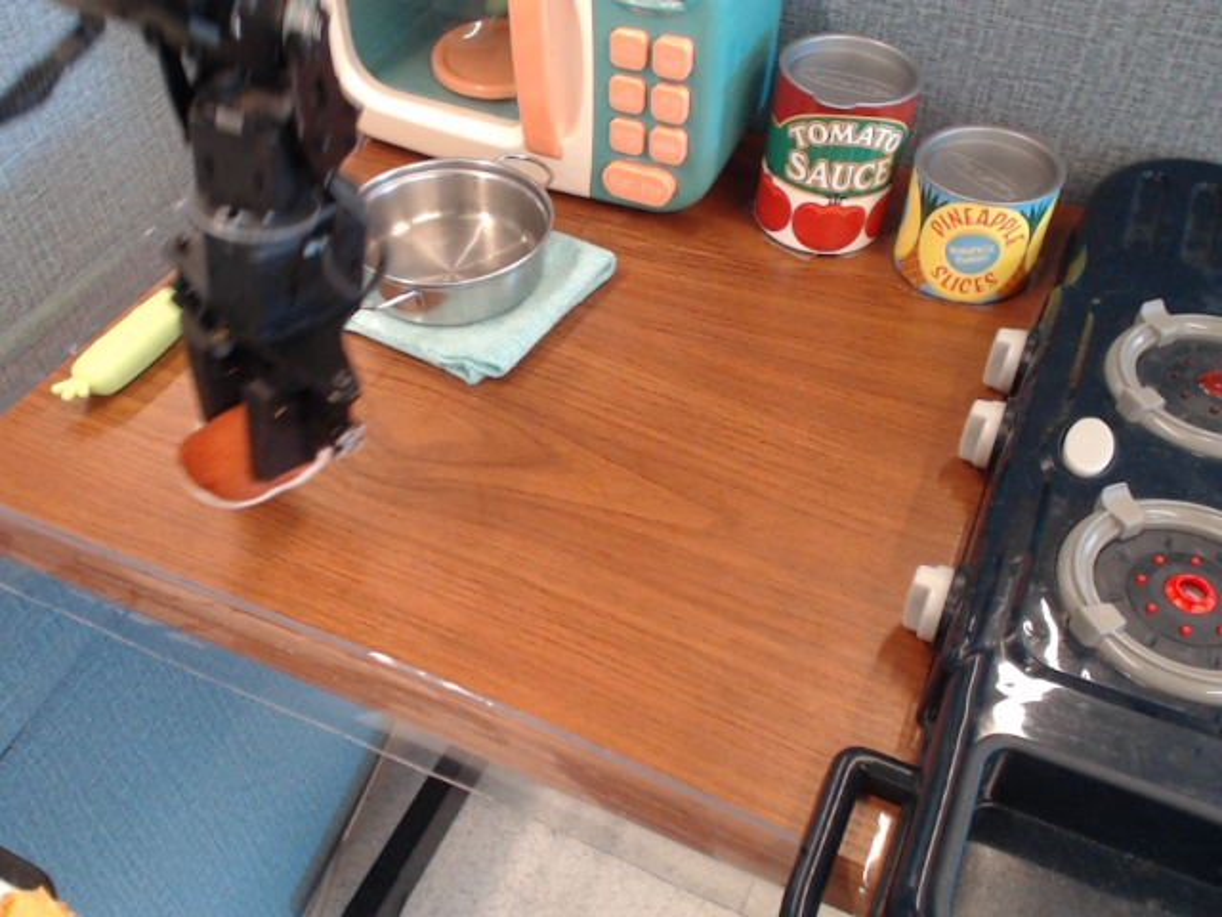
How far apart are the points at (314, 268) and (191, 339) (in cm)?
6.1
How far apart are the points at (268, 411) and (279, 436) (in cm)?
1.1
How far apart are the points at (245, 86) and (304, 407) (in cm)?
10.4
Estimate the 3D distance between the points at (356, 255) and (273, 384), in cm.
5.2
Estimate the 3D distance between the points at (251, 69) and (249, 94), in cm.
1.6
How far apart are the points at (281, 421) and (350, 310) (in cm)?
4.6
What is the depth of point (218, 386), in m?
0.42
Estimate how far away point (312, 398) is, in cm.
39.6
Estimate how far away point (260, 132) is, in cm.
33.6
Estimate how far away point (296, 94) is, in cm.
32.5
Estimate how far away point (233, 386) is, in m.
0.43
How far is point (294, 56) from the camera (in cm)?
31.6
